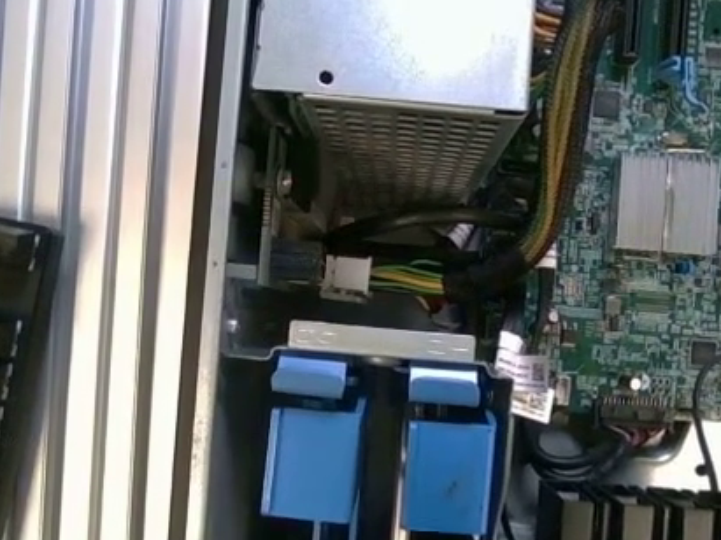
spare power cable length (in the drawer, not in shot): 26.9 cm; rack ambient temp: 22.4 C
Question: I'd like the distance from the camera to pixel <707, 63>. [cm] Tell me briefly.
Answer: Close to 29.7 centimetres.

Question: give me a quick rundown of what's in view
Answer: It's a top-down look inside an opened computer or server chassis, with a green circuit board on the right and a perforated metal box at the top. Two blue plastic parts sit in a dark bay at the bottom, and a thick cable bundle runs down the middle. Ridged silvery metal fills the left side.

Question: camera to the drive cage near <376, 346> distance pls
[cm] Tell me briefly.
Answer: Estimated at 16.2 centimetres.

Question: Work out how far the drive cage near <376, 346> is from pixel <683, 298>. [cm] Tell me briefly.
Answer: Roughly 18.7 centimetres.

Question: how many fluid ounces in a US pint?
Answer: There are 16 US fluid ounces in a US pint.

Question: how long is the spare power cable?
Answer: 26.9 cm

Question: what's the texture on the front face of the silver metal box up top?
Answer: It's perforated with a grid of small vent holes.

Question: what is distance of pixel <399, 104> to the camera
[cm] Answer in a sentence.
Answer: The camera is 15.7 centimetres from pixel <399, 104>.

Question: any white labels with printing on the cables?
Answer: Yes, there are white printed labels near the middle right, just left of the circuit board.

